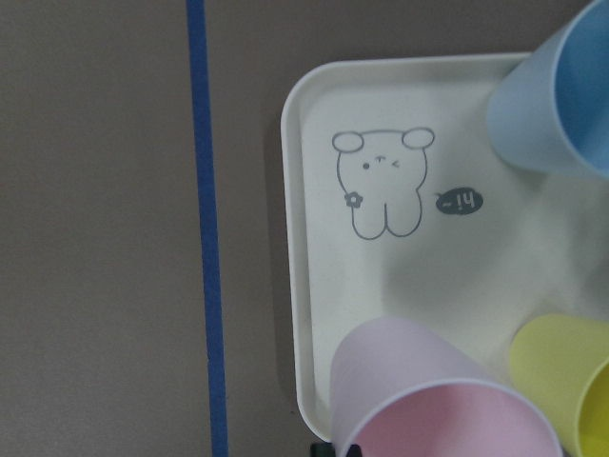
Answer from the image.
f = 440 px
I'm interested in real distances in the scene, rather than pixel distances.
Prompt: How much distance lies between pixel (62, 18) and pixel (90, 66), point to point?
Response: 30 mm

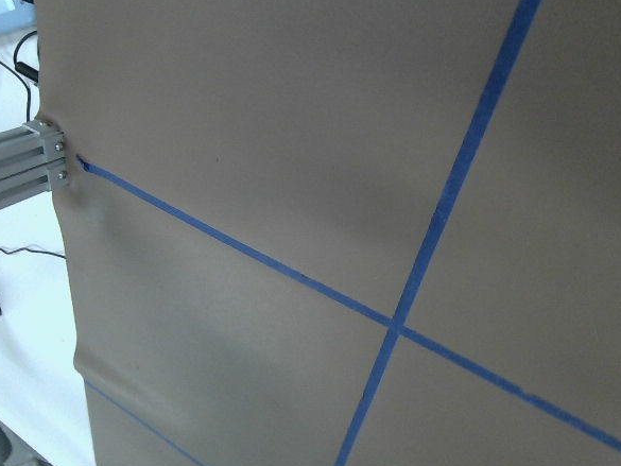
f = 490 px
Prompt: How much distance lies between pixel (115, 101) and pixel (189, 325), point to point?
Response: 242 mm

